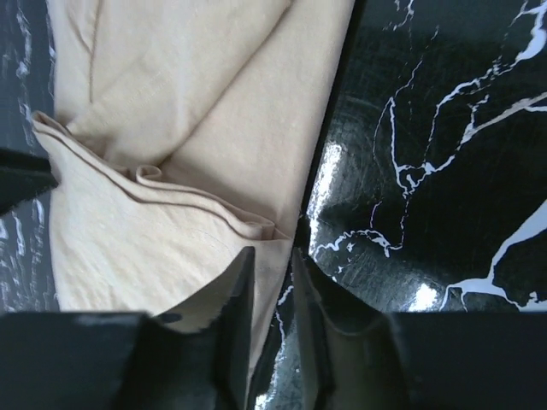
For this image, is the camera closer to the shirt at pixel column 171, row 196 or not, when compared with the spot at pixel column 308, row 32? No
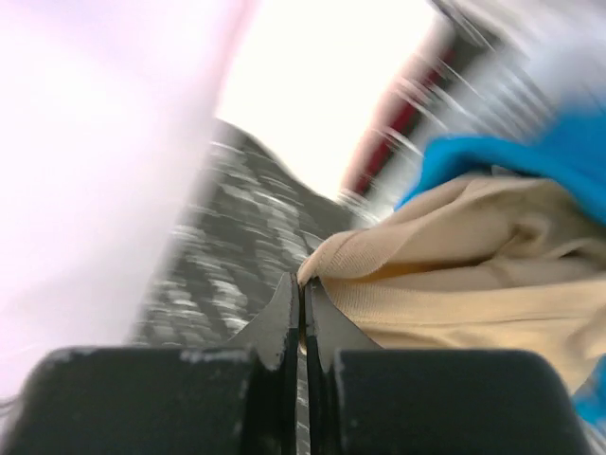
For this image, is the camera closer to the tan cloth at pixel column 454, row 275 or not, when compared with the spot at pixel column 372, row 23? Yes
